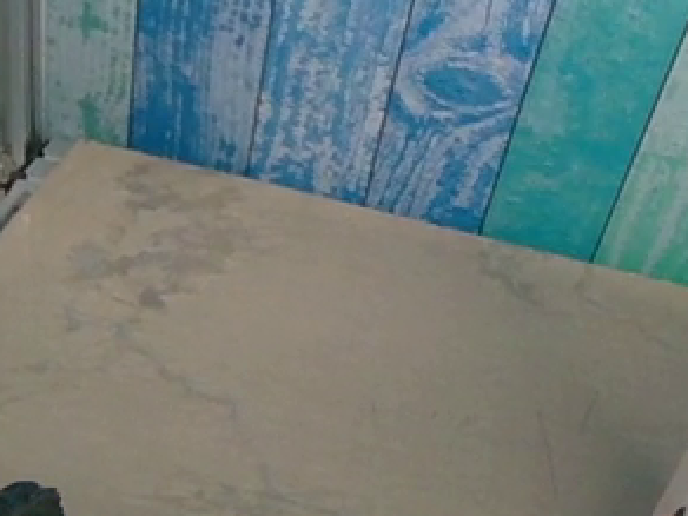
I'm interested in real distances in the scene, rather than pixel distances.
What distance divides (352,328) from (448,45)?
0.697 ft

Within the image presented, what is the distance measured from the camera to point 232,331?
1.961 feet

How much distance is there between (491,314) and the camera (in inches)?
25.54

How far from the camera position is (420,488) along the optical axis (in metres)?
0.526

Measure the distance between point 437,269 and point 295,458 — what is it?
20.3cm

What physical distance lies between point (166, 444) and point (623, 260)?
39.4 centimetres

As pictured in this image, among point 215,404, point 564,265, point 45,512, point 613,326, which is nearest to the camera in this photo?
point 45,512

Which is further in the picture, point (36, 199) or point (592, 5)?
point (36, 199)

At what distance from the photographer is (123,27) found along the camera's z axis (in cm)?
68.6

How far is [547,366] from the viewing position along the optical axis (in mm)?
617

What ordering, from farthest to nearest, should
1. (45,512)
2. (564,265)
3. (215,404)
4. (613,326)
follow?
(564,265)
(613,326)
(215,404)
(45,512)

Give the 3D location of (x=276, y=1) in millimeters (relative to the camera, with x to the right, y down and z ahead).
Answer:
(-47, -182, 655)

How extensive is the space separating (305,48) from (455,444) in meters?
0.304

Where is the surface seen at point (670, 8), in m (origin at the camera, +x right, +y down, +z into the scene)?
(0.225, -0.172, 0.604)

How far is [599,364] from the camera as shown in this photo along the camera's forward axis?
2.059 ft

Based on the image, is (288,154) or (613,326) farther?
(288,154)

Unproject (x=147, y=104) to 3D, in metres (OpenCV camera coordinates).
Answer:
(-0.147, -0.117, 0.722)

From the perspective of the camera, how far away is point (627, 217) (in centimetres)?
70.7

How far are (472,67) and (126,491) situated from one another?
36.4 cm

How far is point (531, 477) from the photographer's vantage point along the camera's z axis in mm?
542

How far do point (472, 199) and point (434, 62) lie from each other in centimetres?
11.9

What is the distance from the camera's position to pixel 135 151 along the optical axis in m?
0.727

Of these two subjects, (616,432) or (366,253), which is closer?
(616,432)
